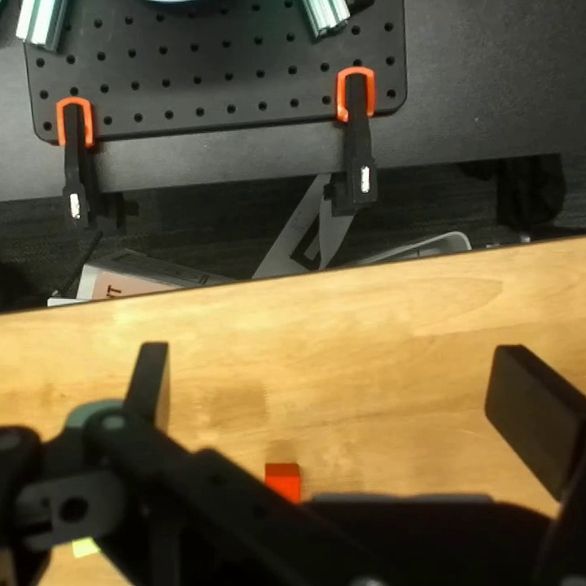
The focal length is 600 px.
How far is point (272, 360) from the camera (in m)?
0.560
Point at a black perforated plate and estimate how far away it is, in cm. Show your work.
Pixel: (219, 67)
Edges: (29, 73), (403, 50)
Apparent size = √((403 - 29)² + (73 - 50)²) = 375 px
True size ≈ 31.4 cm
Depth = focal length × true size / apparent size = 600 × 31.4 / 375 = 50.2 cm
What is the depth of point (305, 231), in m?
1.324
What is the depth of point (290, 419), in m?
0.568
